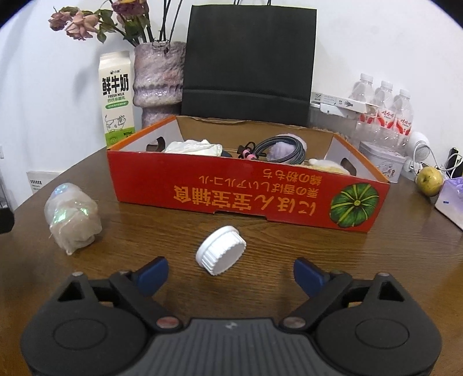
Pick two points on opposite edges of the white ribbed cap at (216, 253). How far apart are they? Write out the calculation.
Physical size ~ 3.8 cm
Edge pixels: (203, 267), (238, 232)
Size in pixels = sqrt((238 - 203)**2 + (267 - 232)**2) = 49 px
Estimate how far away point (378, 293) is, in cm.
6.4
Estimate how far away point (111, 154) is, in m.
0.212
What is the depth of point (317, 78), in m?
0.419
